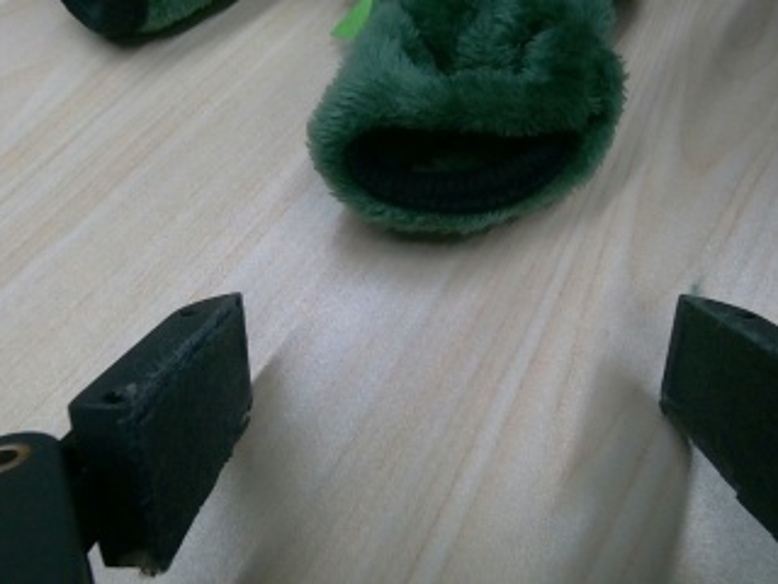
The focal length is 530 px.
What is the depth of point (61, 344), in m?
0.108
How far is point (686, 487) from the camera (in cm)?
9.6
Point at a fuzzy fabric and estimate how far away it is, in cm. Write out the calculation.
Pixel: (463, 125)
Edges: (312, 116), (616, 116)
Apparent size = 616 - 312 = 304 px
Real size: about 6.1 cm
Distance from the camera = focal length * real size / apparent size = 530 * 6.1 / 304 = 10.6 cm
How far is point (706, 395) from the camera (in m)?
0.079
